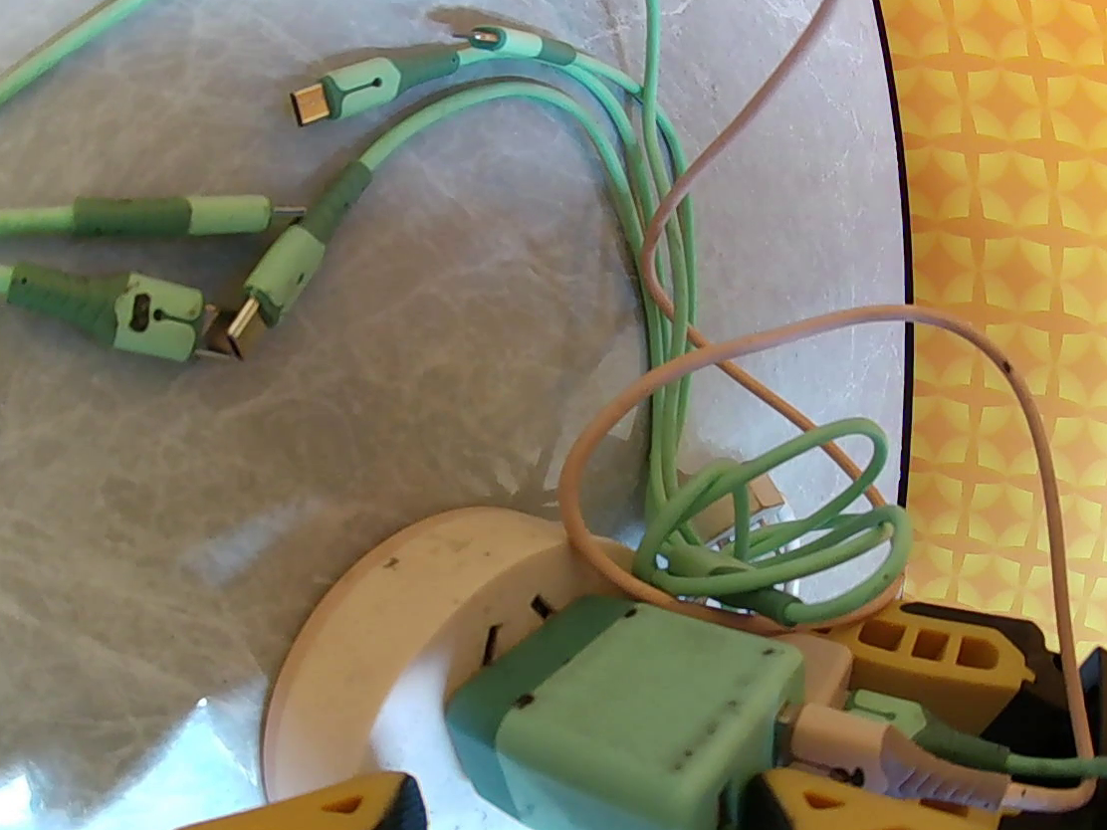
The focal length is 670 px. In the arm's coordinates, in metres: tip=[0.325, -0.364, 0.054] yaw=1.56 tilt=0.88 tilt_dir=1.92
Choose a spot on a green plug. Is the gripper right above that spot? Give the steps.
Green plug: pixel (139, 314)
Spot straight below the gripper: (525, 767)
Gap right in the image ≈ -0.035 m
Gap up in the image ≈ 0.067 m
Image right, in the arm's axes = (cos(yaw), sin(yaw)) = (cos(1.56), sin(1.56)) = (0.011, 1.000)
Image up, in the arm's axes = (-sin(yaw), cos(yaw)) = (-1.000, 0.011)
Move = gap right × image right + gap up × image up = -0.035 × (0.011, 1.000) + 0.067 × (-1.000, 0.011) = (-0.067, -0.034) m
Target = tip + move = (0.325, -0.364) + (-0.067, -0.034) = (0.258, -0.398) m
Length of the move = √((-0.067)² + (-0.034)²) = 0.075 m
Lined up (within 0.02 m)? 0.075 ≥ 0.02, so no
